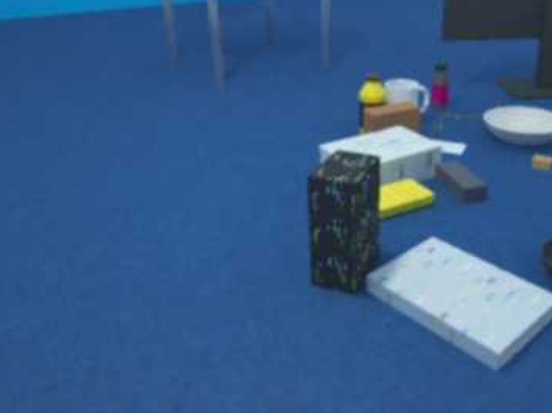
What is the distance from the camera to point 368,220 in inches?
29.76

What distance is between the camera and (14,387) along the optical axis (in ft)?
2.23

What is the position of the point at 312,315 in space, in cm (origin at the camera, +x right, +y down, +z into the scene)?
(4.8, 13.7, 73.5)

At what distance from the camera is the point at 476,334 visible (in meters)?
0.64

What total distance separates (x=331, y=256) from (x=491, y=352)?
0.23 metres

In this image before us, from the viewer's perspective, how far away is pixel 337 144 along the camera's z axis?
1.07 meters

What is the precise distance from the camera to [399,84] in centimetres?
131.2

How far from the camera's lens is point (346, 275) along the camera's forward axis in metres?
0.75

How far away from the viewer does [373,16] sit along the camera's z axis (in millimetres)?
2693

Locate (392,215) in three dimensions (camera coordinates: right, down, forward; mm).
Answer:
(192, 16, 928)

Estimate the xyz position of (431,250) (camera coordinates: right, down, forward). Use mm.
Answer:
(221, 63, 797)

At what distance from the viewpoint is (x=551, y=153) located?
1.12 m

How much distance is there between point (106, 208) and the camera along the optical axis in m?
1.04

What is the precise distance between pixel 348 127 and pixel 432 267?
0.63 metres
